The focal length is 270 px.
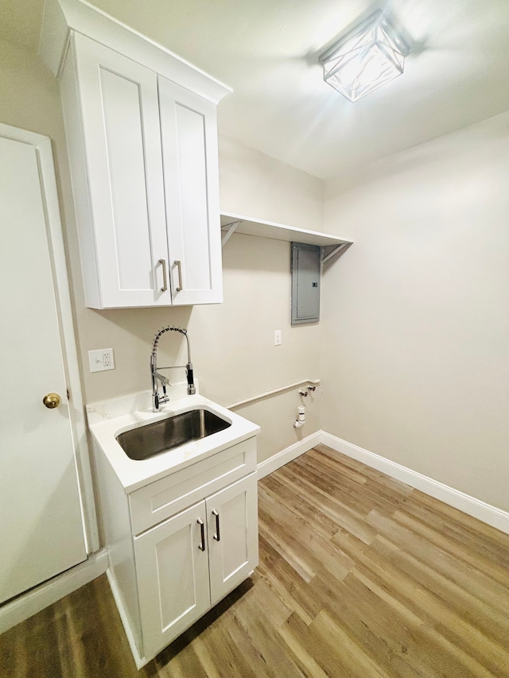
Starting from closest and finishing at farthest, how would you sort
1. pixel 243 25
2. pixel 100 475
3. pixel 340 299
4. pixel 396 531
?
pixel 243 25, pixel 100 475, pixel 396 531, pixel 340 299

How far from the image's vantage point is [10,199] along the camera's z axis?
1112mm

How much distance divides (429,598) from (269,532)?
2.88 ft

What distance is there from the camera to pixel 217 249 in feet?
4.59

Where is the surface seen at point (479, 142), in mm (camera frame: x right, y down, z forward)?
(1367, -1195, 1628)

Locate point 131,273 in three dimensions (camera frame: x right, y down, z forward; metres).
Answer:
(-0.53, -0.28, 1.15)

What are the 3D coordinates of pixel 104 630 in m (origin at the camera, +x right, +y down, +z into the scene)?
(-0.69, 1.34, 1.23)

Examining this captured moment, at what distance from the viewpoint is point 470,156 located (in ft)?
5.46

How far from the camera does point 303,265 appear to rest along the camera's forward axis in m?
2.34

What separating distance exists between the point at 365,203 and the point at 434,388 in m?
1.54

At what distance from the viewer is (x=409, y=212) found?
6.41ft

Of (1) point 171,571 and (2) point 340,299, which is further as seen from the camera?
(2) point 340,299

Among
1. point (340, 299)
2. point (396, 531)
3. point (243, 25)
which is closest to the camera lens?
point (243, 25)

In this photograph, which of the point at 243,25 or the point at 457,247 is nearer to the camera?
the point at 243,25

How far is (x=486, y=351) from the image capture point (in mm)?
1719

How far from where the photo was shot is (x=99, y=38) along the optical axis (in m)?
0.98

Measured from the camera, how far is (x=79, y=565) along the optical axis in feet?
4.71

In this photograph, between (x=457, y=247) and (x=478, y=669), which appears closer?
(x=478, y=669)

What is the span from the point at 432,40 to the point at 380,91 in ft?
0.91

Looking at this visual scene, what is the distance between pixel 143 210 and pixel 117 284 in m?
0.34

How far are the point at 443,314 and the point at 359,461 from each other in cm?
146

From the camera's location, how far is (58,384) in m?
1.29

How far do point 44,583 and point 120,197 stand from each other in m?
1.90
